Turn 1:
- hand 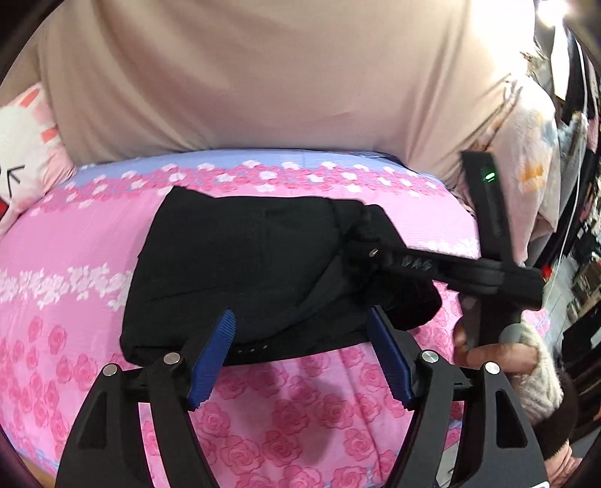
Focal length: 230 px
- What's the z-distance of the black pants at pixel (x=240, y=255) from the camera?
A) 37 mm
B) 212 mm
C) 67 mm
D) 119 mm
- B) 212 mm
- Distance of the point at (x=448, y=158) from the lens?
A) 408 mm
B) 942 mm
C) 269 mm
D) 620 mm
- D) 620 mm
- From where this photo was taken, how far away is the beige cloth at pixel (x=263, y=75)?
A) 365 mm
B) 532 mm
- A) 365 mm
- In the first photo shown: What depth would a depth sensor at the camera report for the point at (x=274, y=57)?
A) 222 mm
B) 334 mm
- B) 334 mm
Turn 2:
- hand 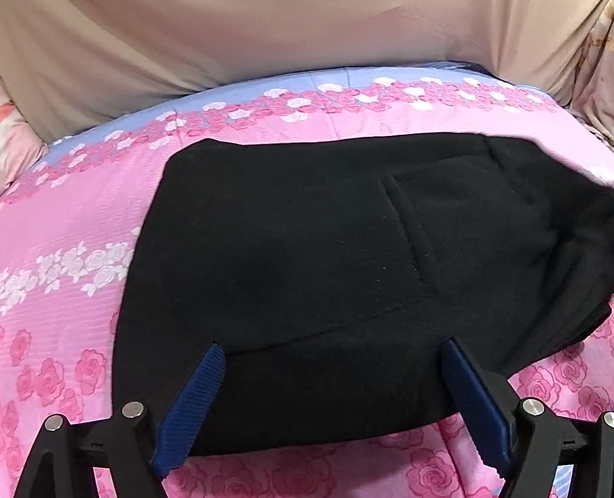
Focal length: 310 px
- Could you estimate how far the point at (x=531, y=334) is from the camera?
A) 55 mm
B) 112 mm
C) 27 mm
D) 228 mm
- B) 112 mm
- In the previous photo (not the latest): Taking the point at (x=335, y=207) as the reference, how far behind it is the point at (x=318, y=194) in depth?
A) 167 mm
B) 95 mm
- A) 167 mm
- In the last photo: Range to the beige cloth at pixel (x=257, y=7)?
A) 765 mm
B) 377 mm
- B) 377 mm
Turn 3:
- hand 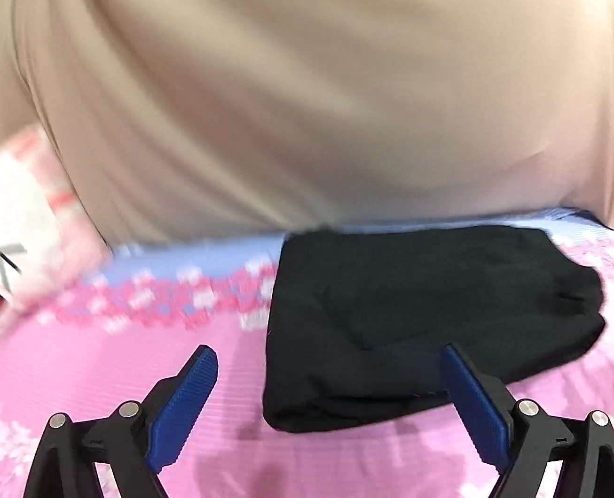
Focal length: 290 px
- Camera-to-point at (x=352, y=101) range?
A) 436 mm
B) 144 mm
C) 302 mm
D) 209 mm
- C) 302 mm
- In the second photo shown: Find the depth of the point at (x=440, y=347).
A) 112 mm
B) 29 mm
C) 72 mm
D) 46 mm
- A) 112 mm
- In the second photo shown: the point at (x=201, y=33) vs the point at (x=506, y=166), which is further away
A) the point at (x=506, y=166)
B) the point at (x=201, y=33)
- B) the point at (x=201, y=33)
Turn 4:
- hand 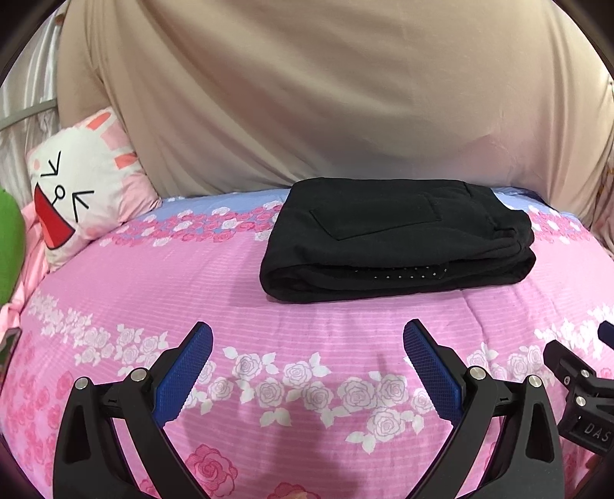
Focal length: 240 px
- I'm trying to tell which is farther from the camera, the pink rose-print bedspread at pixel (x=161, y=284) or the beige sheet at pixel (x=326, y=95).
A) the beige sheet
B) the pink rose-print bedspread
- A) the beige sheet
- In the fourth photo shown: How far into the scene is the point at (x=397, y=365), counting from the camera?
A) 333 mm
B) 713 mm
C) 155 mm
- C) 155 mm
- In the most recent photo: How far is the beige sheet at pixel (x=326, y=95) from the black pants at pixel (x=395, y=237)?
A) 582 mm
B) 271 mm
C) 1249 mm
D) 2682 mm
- B) 271 mm
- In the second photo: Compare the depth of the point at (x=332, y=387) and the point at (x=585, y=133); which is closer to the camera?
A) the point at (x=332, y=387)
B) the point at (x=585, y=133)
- A) the point at (x=332, y=387)
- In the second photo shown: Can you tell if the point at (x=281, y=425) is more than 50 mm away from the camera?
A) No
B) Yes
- B) Yes
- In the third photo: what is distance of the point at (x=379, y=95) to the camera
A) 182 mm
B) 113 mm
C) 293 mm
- C) 293 mm
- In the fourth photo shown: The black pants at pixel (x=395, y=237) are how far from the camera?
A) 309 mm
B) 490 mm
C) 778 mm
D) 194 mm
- D) 194 mm
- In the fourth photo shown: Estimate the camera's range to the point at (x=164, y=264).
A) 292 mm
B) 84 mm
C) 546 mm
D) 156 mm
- A) 292 mm
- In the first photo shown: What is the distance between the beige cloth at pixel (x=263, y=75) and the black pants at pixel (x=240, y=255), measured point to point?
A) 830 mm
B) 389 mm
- B) 389 mm
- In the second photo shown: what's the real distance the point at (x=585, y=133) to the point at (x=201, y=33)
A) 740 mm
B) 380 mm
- A) 740 mm
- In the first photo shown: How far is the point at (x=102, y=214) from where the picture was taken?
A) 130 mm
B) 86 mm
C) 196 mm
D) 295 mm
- D) 295 mm
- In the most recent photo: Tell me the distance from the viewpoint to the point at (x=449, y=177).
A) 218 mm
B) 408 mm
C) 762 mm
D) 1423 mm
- B) 408 mm
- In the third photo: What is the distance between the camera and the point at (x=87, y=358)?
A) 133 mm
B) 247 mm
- B) 247 mm
